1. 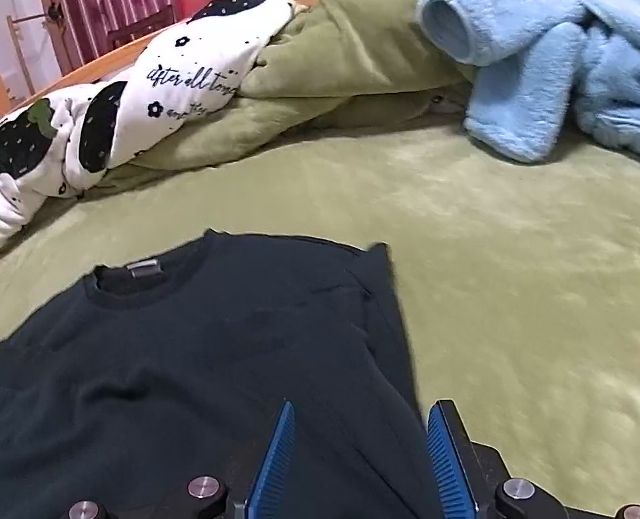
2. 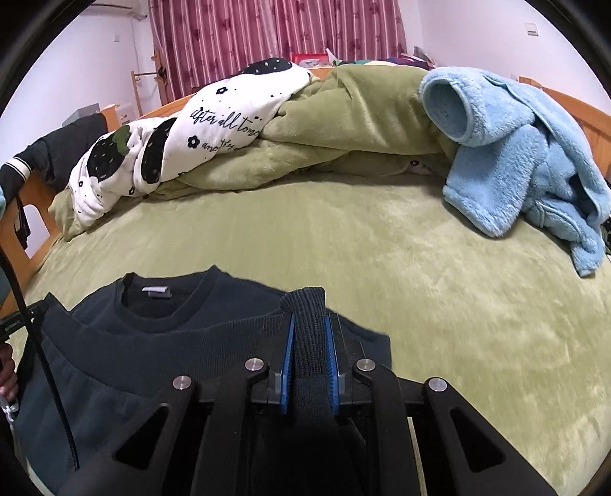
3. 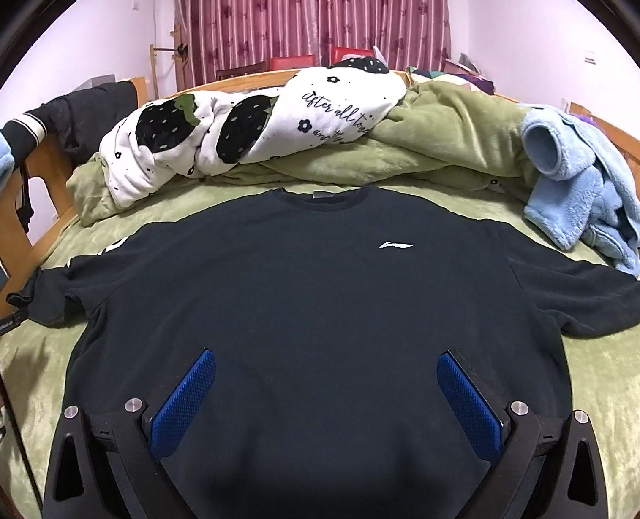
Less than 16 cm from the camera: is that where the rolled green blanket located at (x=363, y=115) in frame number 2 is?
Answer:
no
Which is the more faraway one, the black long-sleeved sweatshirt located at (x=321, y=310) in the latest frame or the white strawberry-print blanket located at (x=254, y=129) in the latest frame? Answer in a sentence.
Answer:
The farther one is the white strawberry-print blanket.
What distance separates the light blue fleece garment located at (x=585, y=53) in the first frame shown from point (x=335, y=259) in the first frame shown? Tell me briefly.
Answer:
Approximately 44.1 cm.
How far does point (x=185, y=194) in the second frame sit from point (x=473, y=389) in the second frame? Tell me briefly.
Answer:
Close to 62.1 cm.
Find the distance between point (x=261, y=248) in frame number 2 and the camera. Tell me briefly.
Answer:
Close to 31.0 cm.
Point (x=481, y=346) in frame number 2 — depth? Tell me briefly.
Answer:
16.8 cm or so.
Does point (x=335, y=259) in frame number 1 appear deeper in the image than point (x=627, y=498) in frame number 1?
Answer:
yes
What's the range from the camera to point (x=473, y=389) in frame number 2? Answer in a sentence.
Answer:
The camera is 14.1 cm from point (x=473, y=389) in frame number 2.
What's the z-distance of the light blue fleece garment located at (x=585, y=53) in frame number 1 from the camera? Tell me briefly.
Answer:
Around 41.5 cm.
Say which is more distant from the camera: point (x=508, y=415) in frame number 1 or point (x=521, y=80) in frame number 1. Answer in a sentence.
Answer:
Point (x=521, y=80) in frame number 1, it's more distant.
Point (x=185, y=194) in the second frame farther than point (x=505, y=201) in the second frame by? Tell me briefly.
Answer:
About 24.7 cm.
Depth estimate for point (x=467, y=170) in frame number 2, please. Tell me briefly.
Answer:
Roughly 29.0 cm from the viewpoint.
